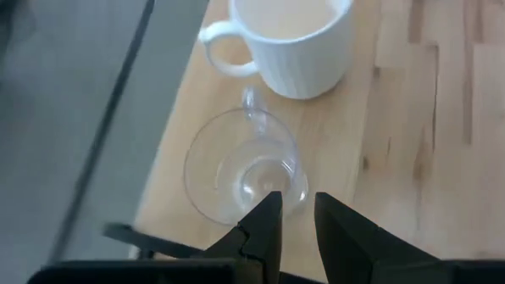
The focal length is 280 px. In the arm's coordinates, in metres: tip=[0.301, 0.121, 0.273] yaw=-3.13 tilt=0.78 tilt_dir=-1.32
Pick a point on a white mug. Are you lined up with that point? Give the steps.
White mug: pixel (298, 42)
Going straight down, the gripper lands at: (330, 250)
Offset right in the picture ≈ 0.000 m
Offset up in the picture ≈ 0.108 m
Picture right, in the arm's axes = (cos(yaw), sin(yaw)) = (cos(-3.13), sin(-3.13)) = (-1.000, -0.012)
Picture up, in the arm's axes = (-sin(yaw), cos(yaw)) = (0.012, -1.000)
Move = offset right * picture right + offset up * picture up = 0.000 * (-1.000, -0.012) + 0.108 * (0.012, -1.000) = (0.001, -0.108) m
Goal = tip + move = (0.301, 0.121) + (0.001, -0.108) = (0.302, 0.013) m
Length of the move = sqrt(0.001^2 + (-0.108)^2) = 0.108 m
Lined up (within 0.02 m)? 0.108 >= 0.02, so no
